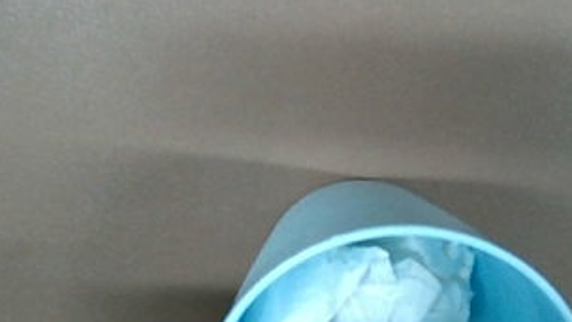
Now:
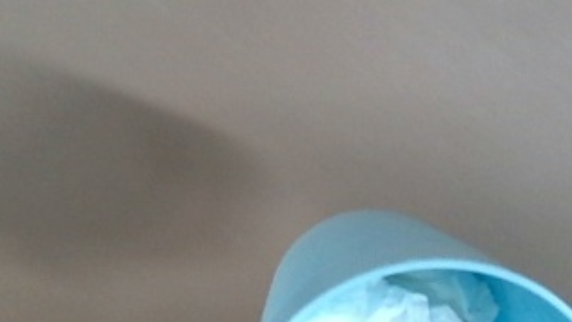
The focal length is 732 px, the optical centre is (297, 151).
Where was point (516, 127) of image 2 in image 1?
out of view
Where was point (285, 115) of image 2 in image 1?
out of view
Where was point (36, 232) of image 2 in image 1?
out of view
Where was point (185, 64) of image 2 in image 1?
out of view
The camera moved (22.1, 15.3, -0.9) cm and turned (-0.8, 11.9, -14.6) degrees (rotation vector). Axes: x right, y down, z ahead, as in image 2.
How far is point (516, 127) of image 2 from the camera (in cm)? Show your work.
Match in image 1: out of view, so can't triangulate
Estimated depth: about 31.9 cm
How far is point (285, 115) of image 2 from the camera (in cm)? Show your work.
Match in image 1: out of view, so can't triangulate
Estimated depth: about 30.1 cm
